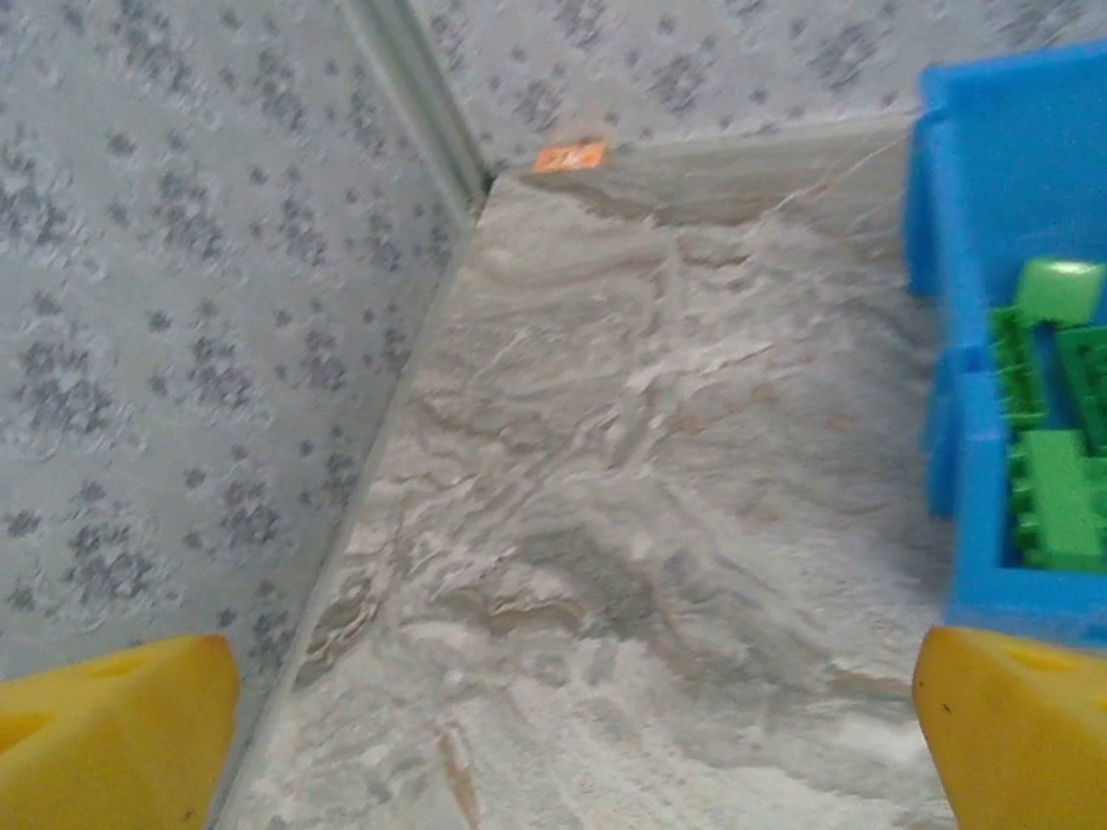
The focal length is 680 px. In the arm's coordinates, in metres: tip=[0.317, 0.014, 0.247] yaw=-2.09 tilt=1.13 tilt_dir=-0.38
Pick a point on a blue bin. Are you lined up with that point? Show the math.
Blue bin: at (1009, 139)
Spot straight below the gripper: below the picture
Gap right in the picture: about 0.179 m
Gap up in the picture: about 0.272 m
Picture right, in the arm's axes = (cos(yaw), sin(yaw)) = (cos(-2.09), sin(-2.09)) = (-0.496, -0.868)
Picture up, in the arm's axes = (-sin(yaw), cos(yaw)) = (0.868, -0.496)
Move = gap right * picture right + gap up * picture up = 0.179 * (-0.496, -0.868) + 0.272 * (0.868, -0.496) = (0.147, -0.290) m
New position = tip + move = (0.317, 0.014) + (0.147, -0.290) = (0.464, -0.276) m
Length of the move = sqrt(0.147^2 + (-0.290)^2) = 0.325 m
Lined up (within 0.02 m)? 0.325 >= 0.02, so no
